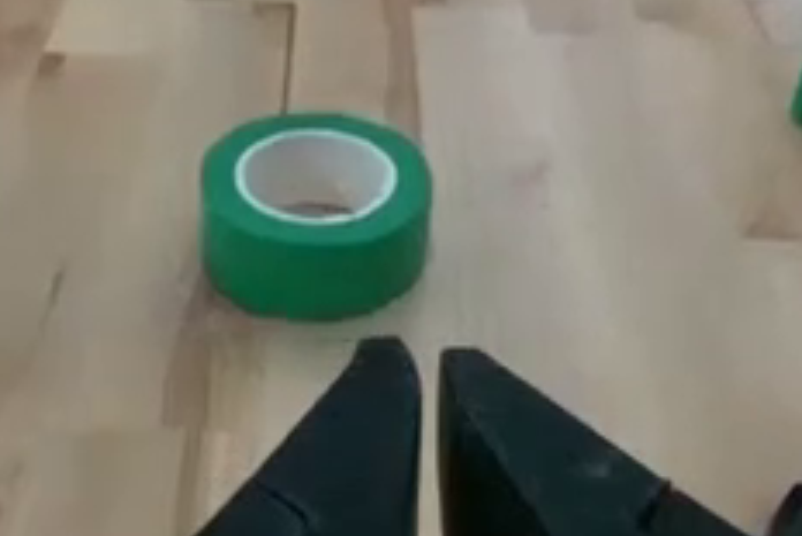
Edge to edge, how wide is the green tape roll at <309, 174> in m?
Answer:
0.056
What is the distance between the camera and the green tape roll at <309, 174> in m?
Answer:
0.313
